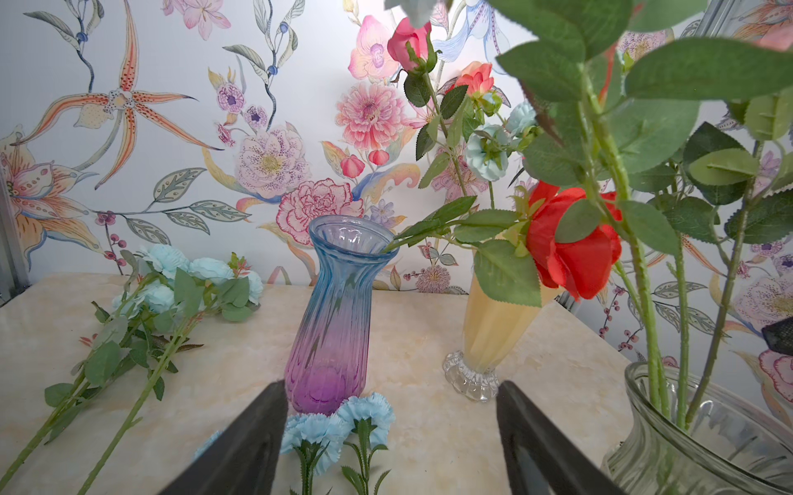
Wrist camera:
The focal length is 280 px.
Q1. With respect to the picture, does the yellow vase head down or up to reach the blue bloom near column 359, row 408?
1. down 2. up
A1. 1

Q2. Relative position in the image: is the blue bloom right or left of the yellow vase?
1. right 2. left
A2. 2

